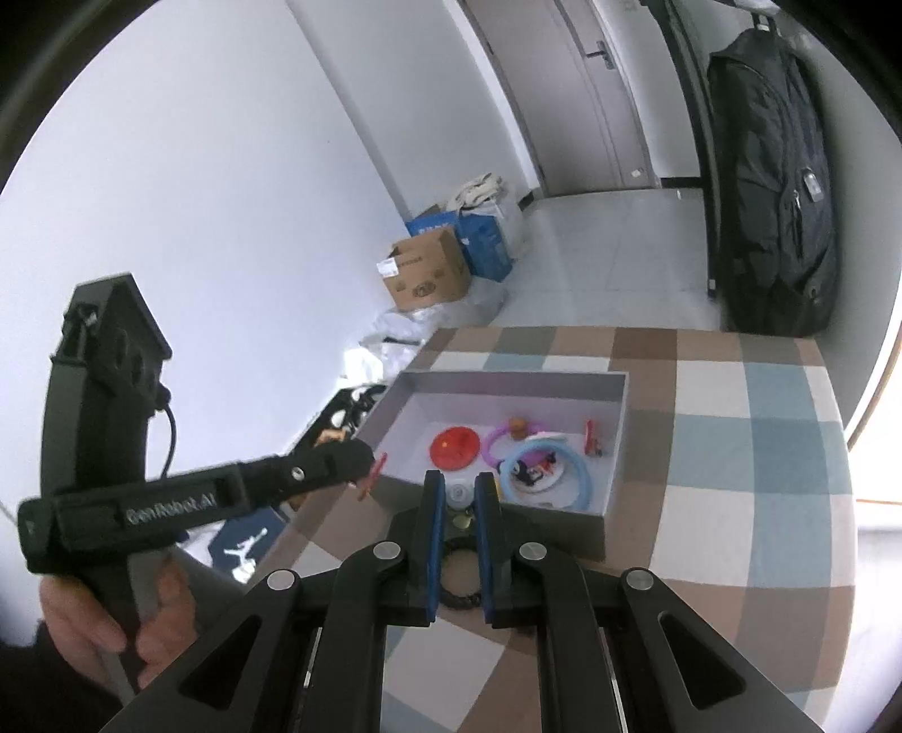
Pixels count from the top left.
the red disc, width
It measures about 4.3 cm.
Give me the depth of the box located at (x=424, y=270).
It's roughly 112.0 cm from the lens.
